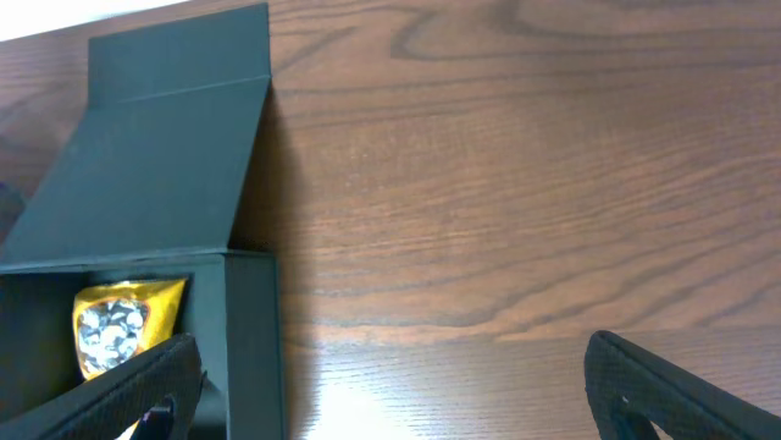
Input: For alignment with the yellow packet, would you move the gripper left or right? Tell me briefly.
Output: Pretty sure it's left.
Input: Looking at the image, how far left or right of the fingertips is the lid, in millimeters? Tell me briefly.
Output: Close to 201 mm to the left.
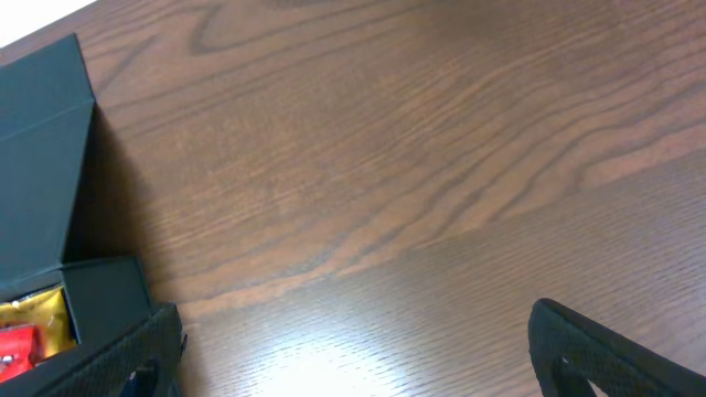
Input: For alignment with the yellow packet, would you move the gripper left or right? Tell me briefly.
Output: Pretty sure it's left.
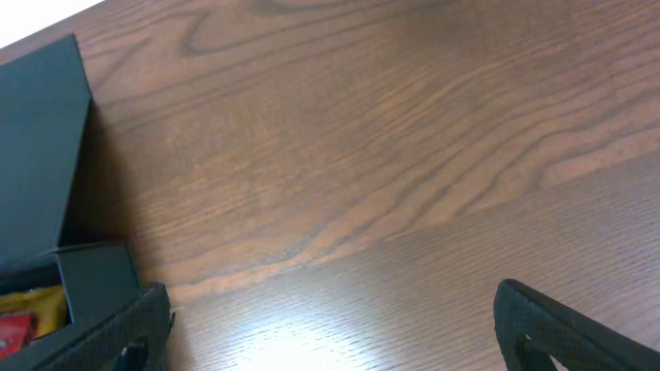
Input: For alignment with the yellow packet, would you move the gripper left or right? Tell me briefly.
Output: Pretty sure it's left.
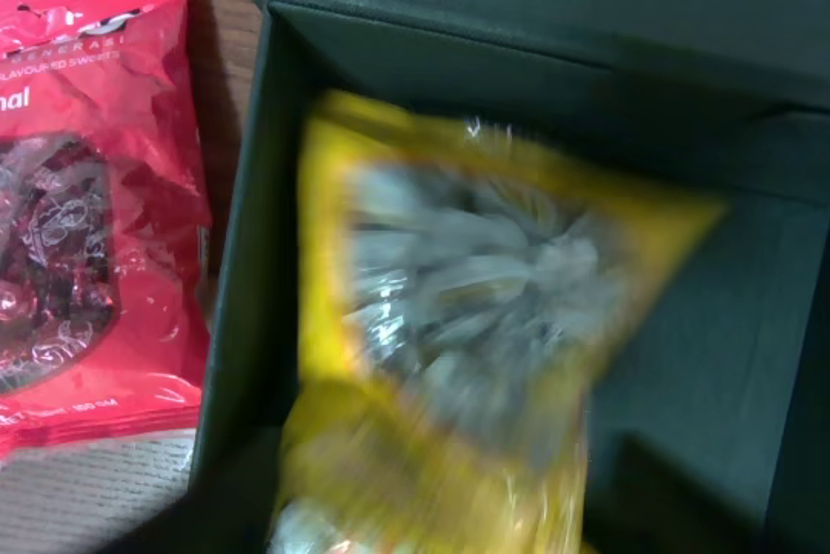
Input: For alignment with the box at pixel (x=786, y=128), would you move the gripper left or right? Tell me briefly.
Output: Pretty sure it's right.
